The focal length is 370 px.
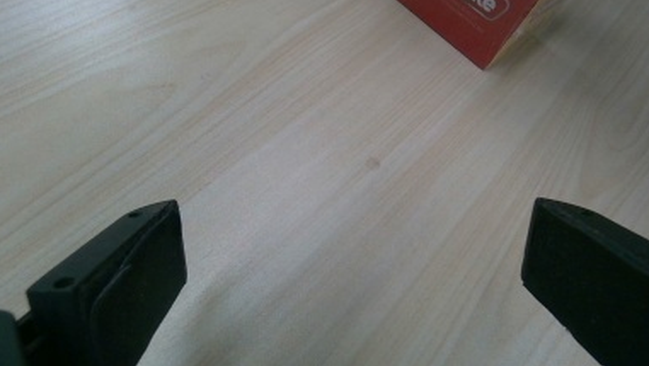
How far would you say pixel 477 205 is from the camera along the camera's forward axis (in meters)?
0.158

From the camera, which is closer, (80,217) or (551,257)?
(551,257)

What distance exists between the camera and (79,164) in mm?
138

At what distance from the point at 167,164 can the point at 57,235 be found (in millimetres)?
45

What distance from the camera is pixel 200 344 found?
0.117 metres

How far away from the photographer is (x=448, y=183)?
161 mm

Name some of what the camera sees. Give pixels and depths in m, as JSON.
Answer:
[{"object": "box", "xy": [470, 16], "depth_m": 0.188}]

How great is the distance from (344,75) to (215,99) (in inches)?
2.45

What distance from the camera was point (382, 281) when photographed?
136 millimetres

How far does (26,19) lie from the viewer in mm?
165

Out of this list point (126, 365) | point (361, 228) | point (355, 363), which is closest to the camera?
point (126, 365)

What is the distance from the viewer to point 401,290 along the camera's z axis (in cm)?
13.6

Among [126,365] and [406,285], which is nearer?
[126,365]

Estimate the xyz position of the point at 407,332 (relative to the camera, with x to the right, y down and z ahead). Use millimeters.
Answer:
(29, 53, 129)

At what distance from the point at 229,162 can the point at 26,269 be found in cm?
7.7

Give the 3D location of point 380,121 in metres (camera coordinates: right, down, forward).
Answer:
(0.026, -0.028, 0.170)

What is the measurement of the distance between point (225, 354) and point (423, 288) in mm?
73

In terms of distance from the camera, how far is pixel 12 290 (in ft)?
0.379
